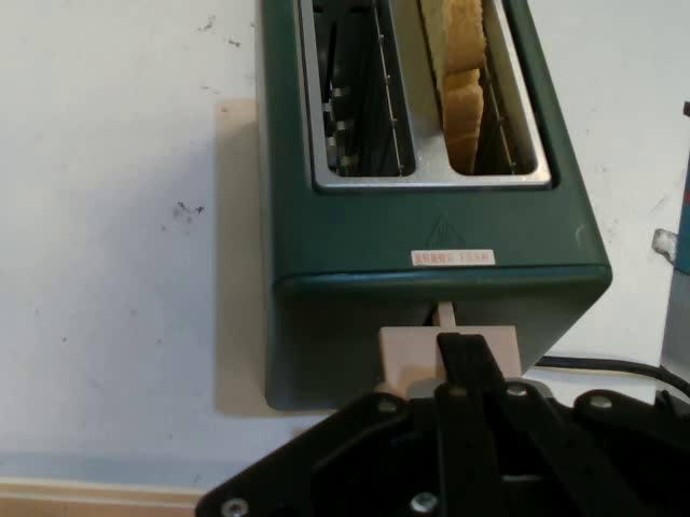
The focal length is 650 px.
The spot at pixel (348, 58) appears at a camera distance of 0.36 meters.
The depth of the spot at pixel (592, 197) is 0.45 meters.
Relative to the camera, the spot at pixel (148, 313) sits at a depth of 0.38 meters.
